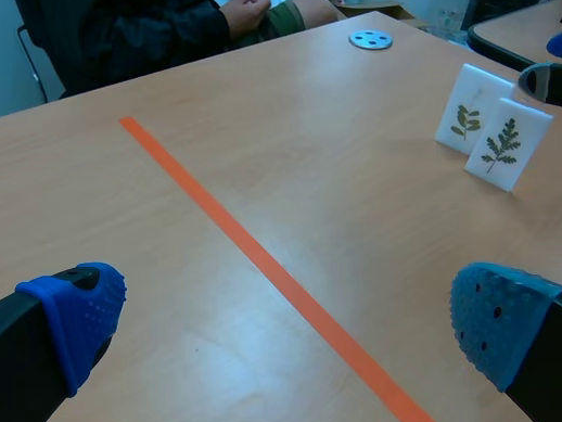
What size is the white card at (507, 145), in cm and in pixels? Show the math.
Real span ≈ 8.5 cm
Endpoints: (489, 181), (527, 107)
Span in pixels = sqrt((527 - 489)^2 + (181 - 107)^2) = 83 px
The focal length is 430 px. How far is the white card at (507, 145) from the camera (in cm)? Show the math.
Distance = focal length * real span / span in pixels = 430 * 8.5 / 83 = 44.0 cm
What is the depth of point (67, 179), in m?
0.460
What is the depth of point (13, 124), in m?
0.524
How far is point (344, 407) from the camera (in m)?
0.309
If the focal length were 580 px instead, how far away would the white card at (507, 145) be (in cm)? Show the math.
Distance = focal length * real span / span in pixels = 580 * 8.5 / 83 = 59.4 cm
